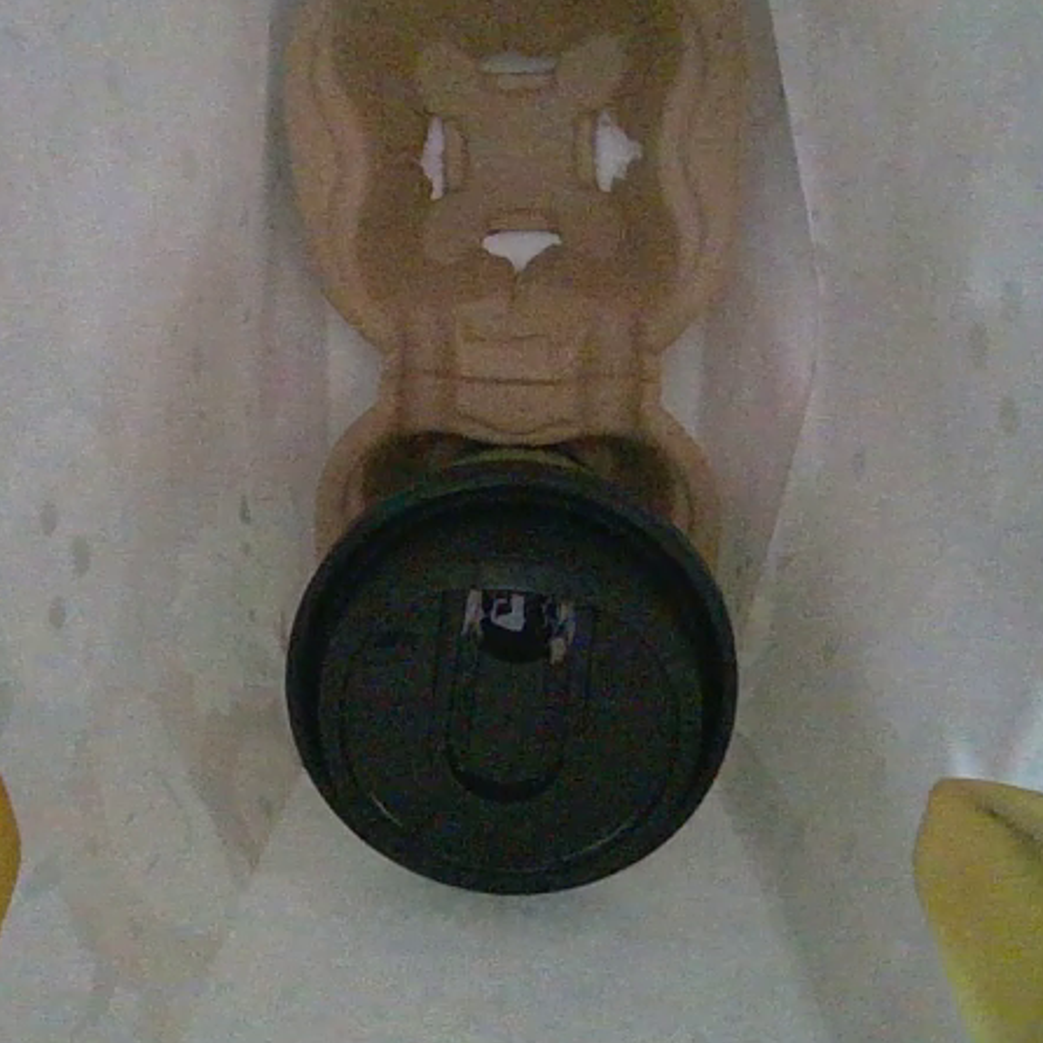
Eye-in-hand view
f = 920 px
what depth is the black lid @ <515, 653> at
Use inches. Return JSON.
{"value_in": 6.5}

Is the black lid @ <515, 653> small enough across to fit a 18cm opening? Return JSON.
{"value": true}

